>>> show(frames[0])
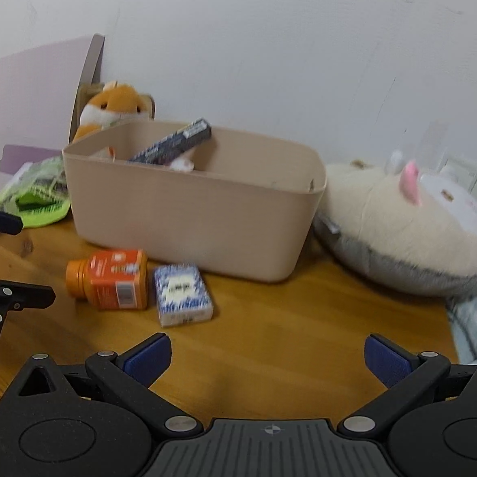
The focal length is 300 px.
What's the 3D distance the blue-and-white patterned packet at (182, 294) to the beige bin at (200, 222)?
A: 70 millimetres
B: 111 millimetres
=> A
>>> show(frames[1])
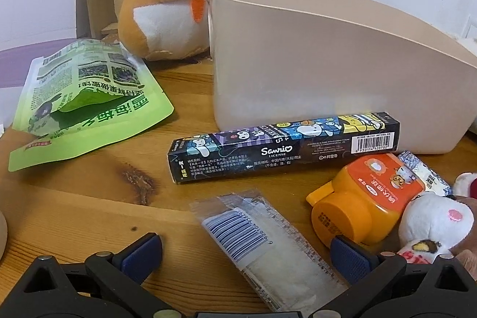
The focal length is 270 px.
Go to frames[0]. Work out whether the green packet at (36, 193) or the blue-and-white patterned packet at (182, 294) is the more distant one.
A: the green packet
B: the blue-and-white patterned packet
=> A
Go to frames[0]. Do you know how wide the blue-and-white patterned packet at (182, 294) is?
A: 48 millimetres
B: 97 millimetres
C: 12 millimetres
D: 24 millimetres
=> A
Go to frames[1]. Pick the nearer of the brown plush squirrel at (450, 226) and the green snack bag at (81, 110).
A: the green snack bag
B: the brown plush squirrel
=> B
